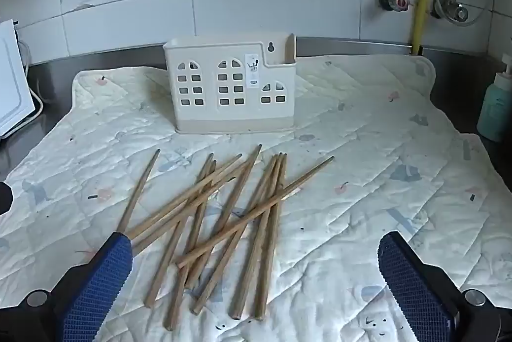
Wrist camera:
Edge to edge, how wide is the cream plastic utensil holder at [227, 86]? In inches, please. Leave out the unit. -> 7.4
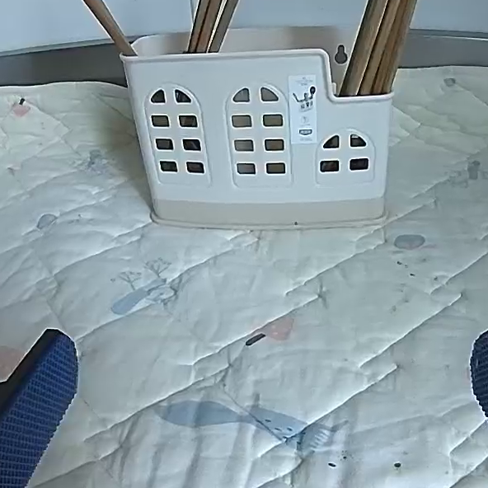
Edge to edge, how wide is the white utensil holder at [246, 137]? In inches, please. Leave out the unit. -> 7.4
